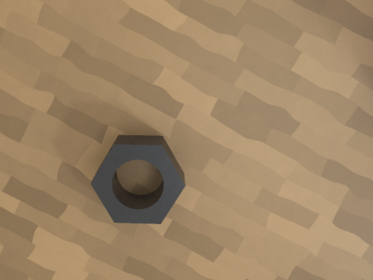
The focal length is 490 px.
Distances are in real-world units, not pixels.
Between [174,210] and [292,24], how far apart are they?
10.8cm

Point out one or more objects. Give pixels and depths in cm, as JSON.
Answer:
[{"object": "nut", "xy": [131, 203], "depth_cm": 23.6}]

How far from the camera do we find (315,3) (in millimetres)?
231

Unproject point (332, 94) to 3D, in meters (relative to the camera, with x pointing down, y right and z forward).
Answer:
(-0.022, 0.070, 0.241)

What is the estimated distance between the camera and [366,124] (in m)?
0.245

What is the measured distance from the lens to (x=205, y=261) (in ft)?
0.850

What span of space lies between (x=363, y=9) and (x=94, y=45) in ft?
0.416

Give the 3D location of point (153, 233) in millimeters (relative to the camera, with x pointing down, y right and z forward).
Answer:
(49, -17, 254)

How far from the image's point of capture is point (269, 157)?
247 mm

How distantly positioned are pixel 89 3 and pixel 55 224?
113 mm

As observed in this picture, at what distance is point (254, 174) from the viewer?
0.817 feet

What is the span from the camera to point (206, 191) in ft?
0.821

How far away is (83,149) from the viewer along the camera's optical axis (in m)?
0.243

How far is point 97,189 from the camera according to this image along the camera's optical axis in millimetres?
227

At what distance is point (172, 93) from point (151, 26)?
3.4 centimetres
